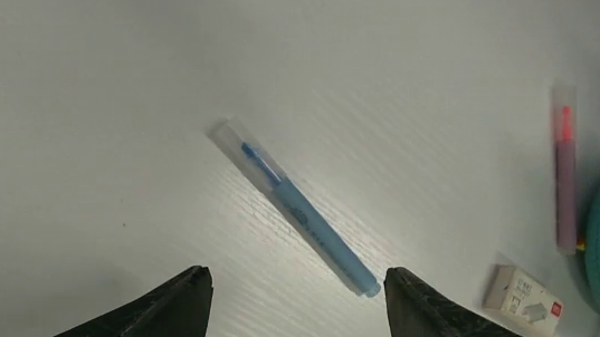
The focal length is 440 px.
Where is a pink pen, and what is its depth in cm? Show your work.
Location: (564, 93)
Endpoints: (564, 85), (564, 252)
Size in pixels = 252 - 85 = 167 px
True size: about 12.6 cm
Distance = focal length * true size / size in pixels = 440 * 12.6 / 167 = 33.2 cm
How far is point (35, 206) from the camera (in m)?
0.178
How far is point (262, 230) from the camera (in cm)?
22.0
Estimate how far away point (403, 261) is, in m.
0.258
